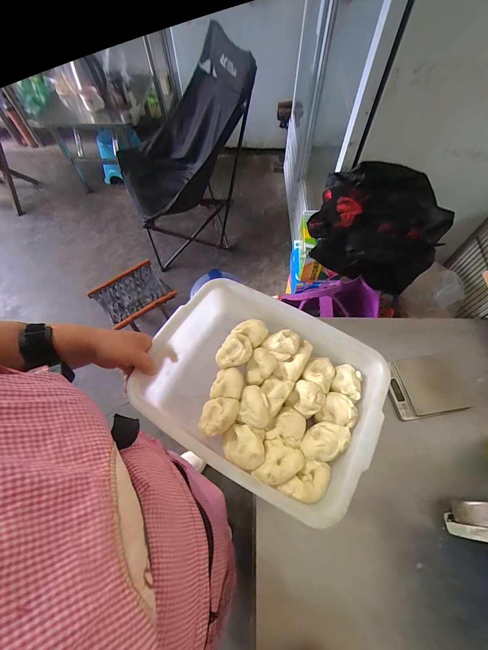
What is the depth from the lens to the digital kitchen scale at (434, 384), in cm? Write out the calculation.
Opposite edges: (389, 394), (462, 380)
Real size across the view ≈ 13.7 cm
Size in pixels = √((462 - 389)² + (394 - 380)²) = 74 px
Focal length ≈ 280 px
Depth = focal length × real size / size in pixels = 280 × 13.7 / 74 = 51.8 cm
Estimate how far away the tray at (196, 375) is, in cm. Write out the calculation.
Opposite edges: (155, 334), (371, 461)
Real size across the view ≈ 42.0 cm
Size in pixels = √((371 - 155)² + (461 - 334)²) = 251 px
Depth = focal length × real size / size in pixels = 280 × 42.0 / 251 = 46.9 cm
